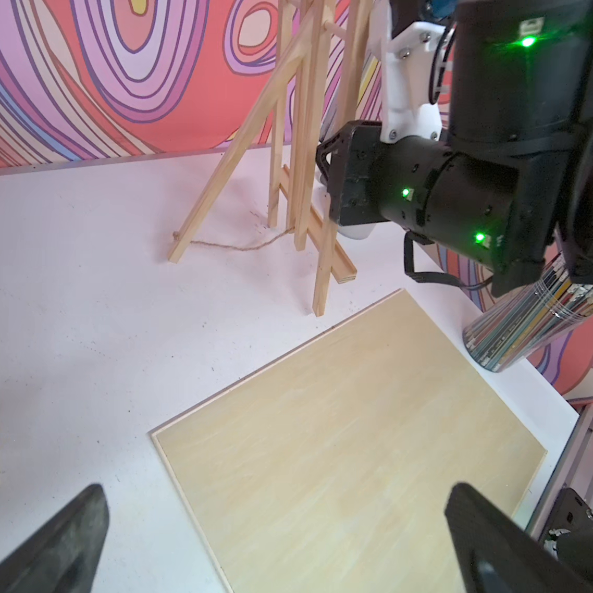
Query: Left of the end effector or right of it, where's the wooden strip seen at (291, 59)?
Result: Right.
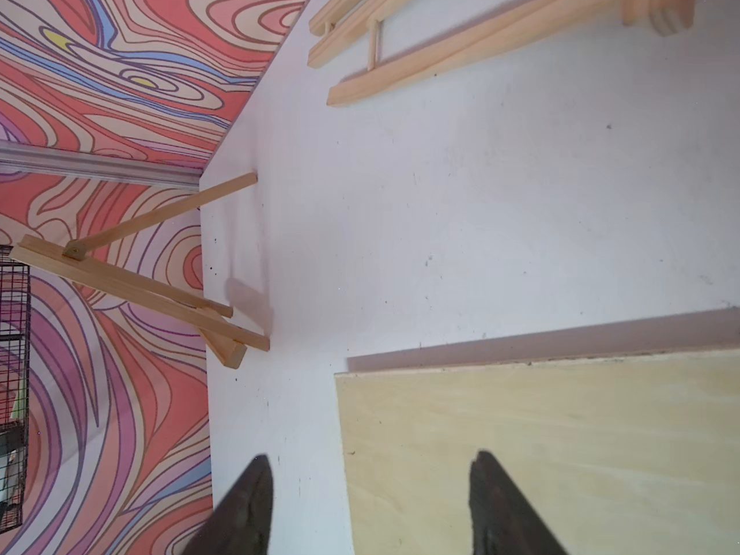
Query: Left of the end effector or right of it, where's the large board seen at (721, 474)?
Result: Right.
